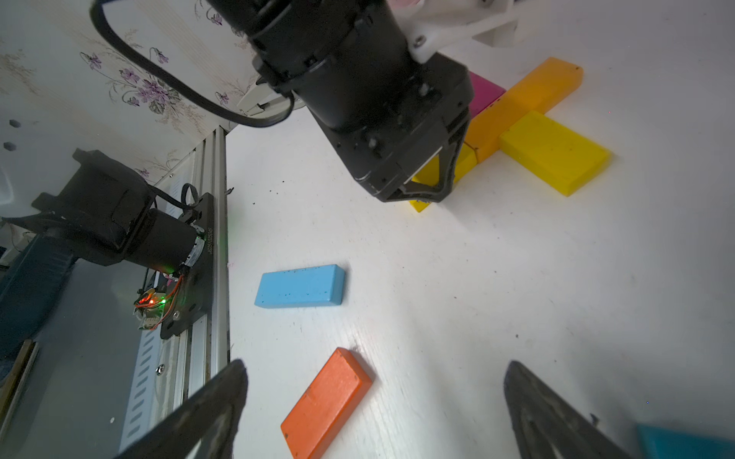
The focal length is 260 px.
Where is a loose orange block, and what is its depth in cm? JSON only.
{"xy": [328, 400], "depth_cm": 16.4}
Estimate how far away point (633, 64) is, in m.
0.182
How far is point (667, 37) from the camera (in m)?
0.179
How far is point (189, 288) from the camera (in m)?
0.301
